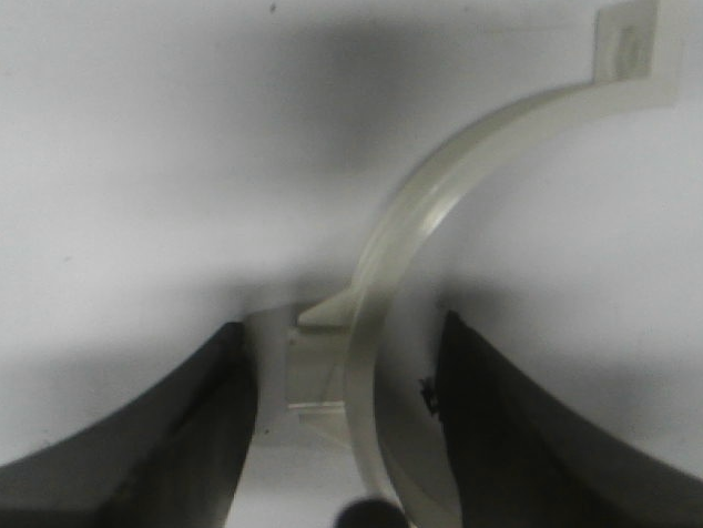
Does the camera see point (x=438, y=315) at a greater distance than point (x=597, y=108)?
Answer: yes
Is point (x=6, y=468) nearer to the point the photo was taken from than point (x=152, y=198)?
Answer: yes
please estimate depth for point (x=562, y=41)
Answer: 4.5 inches
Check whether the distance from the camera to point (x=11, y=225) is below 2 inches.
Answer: no
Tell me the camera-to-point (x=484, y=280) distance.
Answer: 5.0 inches
